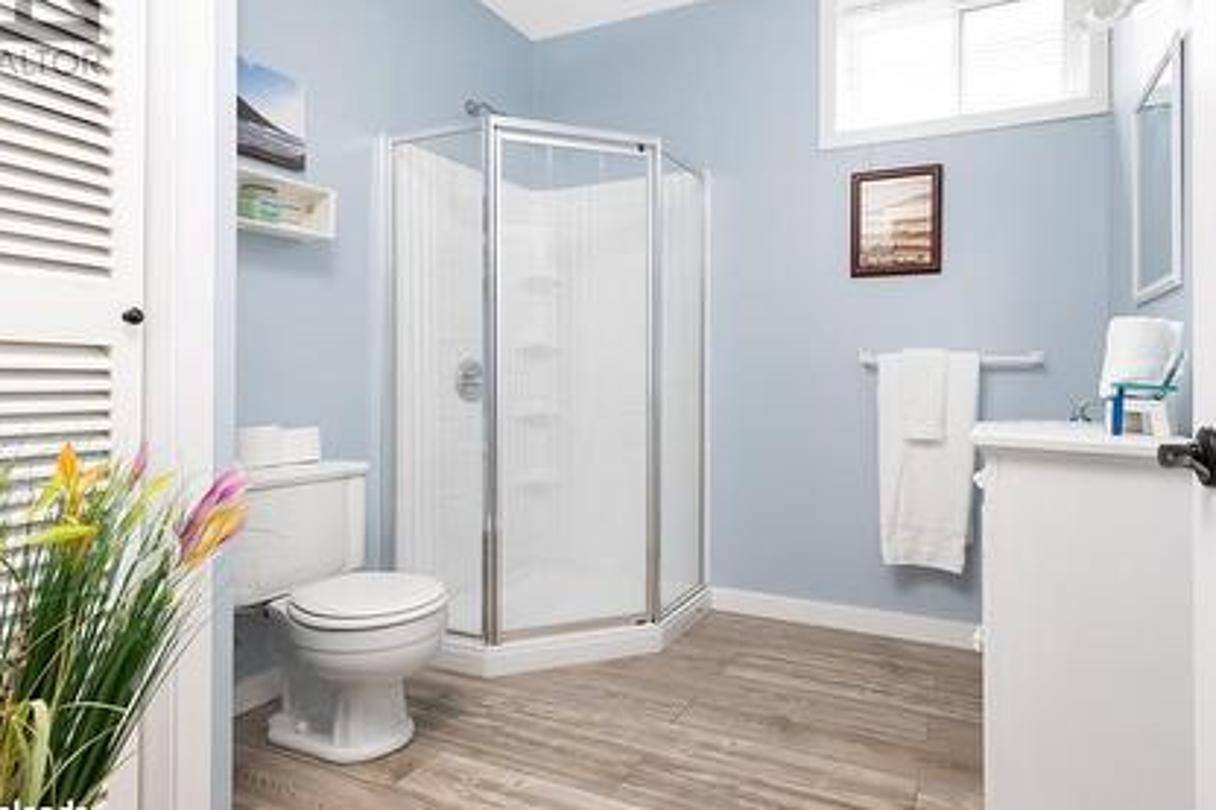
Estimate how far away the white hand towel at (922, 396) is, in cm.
242.8
